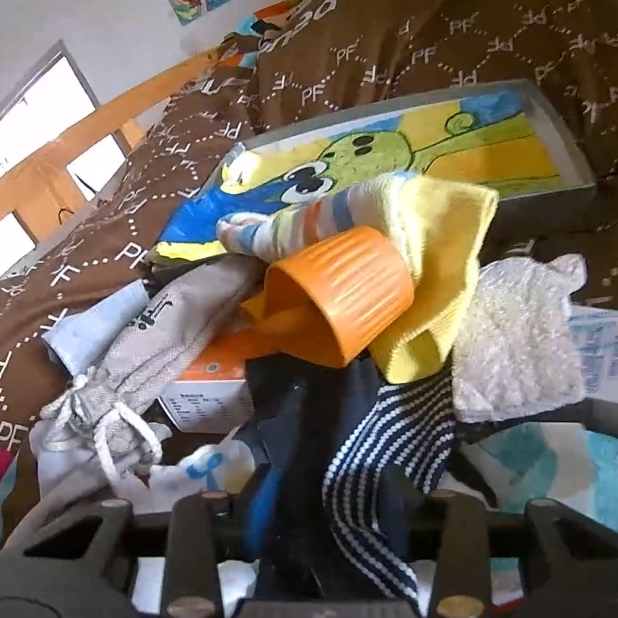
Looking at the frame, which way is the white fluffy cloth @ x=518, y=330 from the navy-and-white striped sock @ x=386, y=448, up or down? up
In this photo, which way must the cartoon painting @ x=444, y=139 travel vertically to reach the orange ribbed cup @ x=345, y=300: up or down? down
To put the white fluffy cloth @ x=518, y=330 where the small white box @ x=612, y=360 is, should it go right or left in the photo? right
